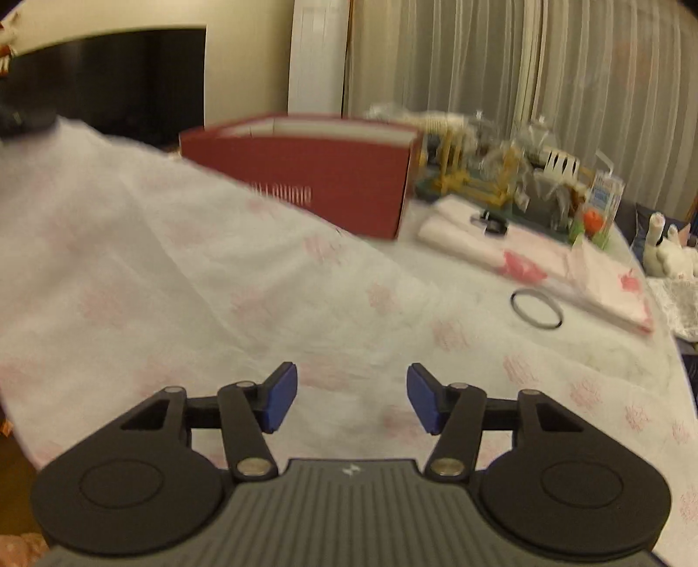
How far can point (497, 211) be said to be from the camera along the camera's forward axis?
0.44m

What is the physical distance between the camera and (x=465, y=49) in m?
1.56

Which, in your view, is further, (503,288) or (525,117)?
(525,117)

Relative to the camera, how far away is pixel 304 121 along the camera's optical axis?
19.89 inches

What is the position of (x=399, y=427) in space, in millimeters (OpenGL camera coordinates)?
(24, -68, -164)

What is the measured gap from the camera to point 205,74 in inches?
54.57

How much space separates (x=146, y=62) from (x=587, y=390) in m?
1.95

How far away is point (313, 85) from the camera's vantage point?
1.74 metres

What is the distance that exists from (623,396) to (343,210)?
0.32m

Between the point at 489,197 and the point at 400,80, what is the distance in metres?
1.96

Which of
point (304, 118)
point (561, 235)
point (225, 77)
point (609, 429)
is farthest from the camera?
point (225, 77)

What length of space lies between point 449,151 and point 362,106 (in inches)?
78.17

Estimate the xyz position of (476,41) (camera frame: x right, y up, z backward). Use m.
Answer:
(0.788, 1.684, -1.499)

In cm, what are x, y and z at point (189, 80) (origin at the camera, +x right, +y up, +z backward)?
(-90.2, 120.1, -130.1)

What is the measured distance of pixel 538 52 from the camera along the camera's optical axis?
130.2 centimetres

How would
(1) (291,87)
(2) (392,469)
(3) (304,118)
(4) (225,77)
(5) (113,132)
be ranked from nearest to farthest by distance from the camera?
(2) (392,469), (3) (304,118), (5) (113,132), (4) (225,77), (1) (291,87)

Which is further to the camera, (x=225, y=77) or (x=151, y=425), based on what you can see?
(x=225, y=77)

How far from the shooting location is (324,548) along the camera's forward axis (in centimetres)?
3.7

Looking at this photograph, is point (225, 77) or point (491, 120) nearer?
point (225, 77)

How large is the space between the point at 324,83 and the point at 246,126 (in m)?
1.70

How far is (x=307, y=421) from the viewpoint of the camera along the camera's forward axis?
0.16m

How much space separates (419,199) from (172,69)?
1.66m

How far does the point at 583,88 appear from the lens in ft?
4.18
